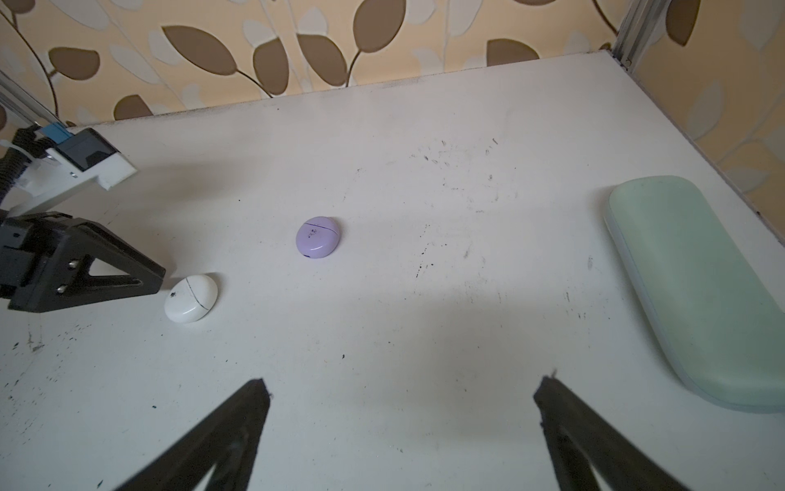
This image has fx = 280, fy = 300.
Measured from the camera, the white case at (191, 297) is 11.2 inches away.
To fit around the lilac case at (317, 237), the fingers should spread 2.0 inches.
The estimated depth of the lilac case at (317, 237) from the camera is 12.0 inches.
